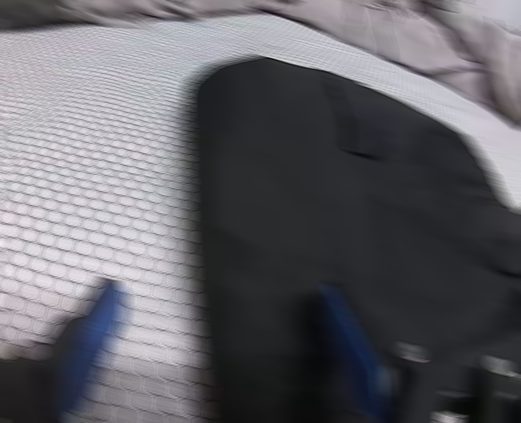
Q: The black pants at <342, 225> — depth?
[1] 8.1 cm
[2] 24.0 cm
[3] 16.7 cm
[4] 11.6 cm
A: 3
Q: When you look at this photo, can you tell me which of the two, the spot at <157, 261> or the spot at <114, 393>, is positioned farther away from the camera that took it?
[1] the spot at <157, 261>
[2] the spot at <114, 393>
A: 1
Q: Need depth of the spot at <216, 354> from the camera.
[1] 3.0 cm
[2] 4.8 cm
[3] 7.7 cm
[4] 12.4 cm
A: 4
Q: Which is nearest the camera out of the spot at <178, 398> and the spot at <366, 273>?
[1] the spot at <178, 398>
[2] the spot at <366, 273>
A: 1
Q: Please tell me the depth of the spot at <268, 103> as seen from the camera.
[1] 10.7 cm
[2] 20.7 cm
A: 2
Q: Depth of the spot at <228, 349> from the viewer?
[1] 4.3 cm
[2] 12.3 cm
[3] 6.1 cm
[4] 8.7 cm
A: 2
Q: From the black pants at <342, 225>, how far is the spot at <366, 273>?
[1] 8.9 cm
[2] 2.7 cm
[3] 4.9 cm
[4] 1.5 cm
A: 2
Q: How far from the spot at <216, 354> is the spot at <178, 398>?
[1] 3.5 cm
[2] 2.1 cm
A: 1
